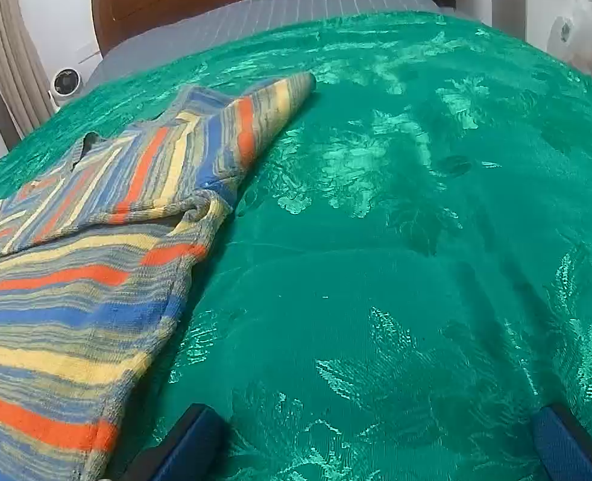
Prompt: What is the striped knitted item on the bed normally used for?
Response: It is normally worn on the upper body as clothing.

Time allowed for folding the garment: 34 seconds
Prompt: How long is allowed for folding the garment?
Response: The time allowed for folding the garment is 34 seconds.

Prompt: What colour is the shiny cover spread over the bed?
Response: Green

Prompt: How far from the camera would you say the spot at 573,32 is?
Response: The spot at 573,32 is at a depth of 0.924 meters.

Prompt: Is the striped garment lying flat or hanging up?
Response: Lying flat

